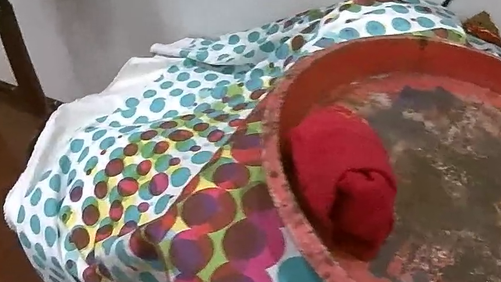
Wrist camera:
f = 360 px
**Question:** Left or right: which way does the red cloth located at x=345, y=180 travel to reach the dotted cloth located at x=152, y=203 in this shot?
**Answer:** Left

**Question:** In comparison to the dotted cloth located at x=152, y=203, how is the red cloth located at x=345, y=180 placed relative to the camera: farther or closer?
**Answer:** Closer

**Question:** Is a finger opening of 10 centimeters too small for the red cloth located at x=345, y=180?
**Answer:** No

